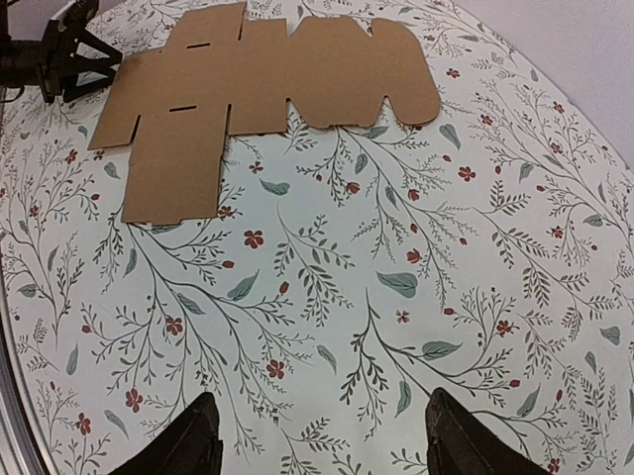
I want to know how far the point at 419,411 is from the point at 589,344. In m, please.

0.174m

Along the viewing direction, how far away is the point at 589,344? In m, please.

0.227m

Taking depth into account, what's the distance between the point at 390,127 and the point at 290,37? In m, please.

0.174m

